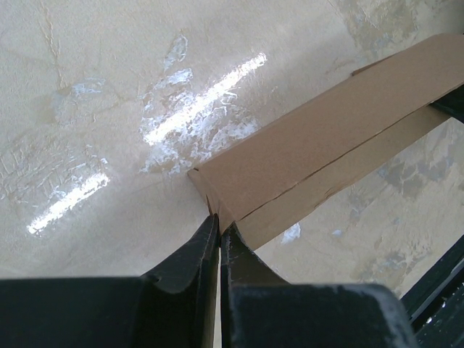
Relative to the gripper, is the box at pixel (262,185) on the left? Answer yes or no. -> no
